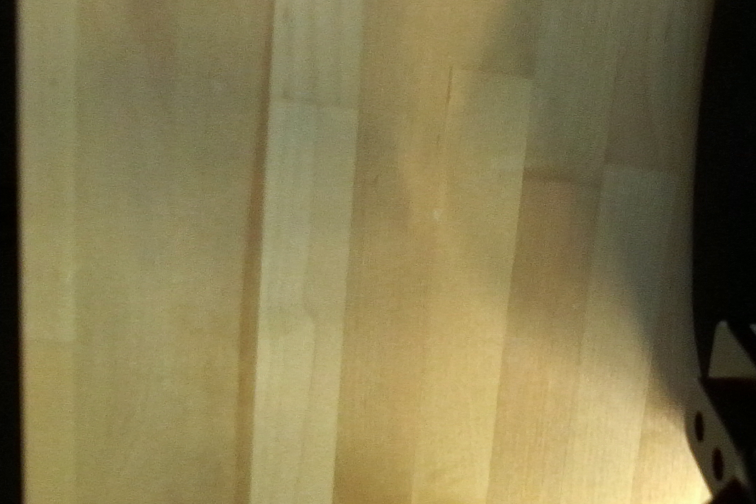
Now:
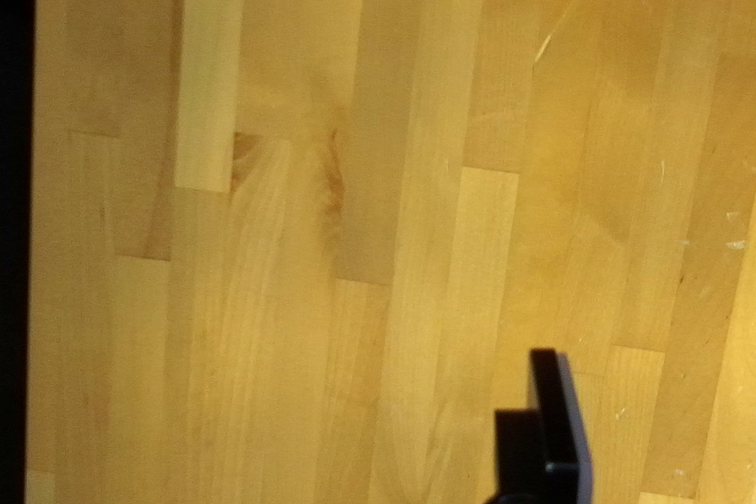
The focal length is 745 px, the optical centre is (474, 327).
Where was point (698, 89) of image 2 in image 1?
out of view
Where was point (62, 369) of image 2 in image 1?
out of view
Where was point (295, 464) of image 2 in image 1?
out of view
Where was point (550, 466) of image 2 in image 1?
on the gripper
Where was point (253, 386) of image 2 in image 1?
out of view
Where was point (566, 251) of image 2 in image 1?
out of view
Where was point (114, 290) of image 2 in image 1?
out of view
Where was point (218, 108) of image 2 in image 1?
out of view
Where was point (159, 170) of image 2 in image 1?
out of view
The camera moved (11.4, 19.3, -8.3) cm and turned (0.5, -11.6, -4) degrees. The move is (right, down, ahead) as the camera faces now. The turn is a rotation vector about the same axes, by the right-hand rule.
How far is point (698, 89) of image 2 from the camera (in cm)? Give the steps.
Match in image 1: out of view, so can't triangulate
Estimated depth ≈ 35.0 cm
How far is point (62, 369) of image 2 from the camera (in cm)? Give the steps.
Match in image 1: out of view, so can't triangulate
Estimated depth ≈ 39.5 cm
